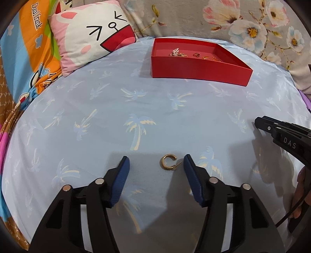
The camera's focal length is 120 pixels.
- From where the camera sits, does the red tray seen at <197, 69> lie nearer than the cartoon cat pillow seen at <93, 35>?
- yep
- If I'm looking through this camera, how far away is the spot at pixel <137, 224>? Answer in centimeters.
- It's roughly 8.4 centimeters from the lens.
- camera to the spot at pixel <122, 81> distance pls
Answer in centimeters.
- It's roughly 23.4 centimeters from the lens.
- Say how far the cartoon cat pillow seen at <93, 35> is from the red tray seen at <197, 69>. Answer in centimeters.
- 38.5 centimeters
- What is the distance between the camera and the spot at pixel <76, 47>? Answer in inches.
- Looks like 11.1 inches.
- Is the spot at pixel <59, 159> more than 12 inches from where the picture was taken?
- nope
